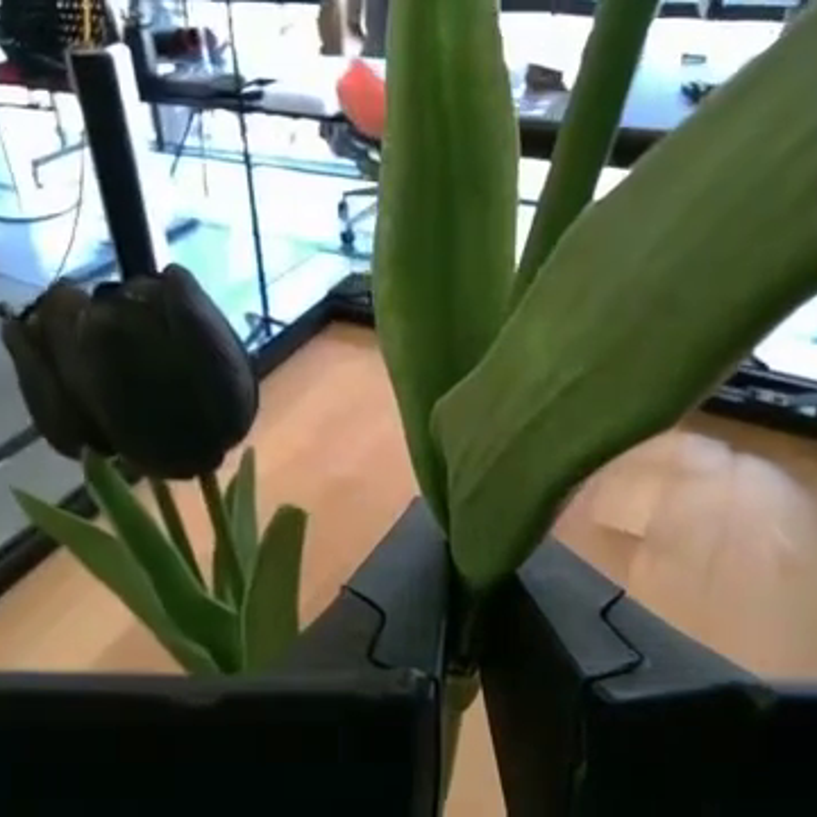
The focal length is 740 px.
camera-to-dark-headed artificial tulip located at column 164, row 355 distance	15cm
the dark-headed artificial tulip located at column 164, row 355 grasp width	3cm
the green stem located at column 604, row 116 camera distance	9cm
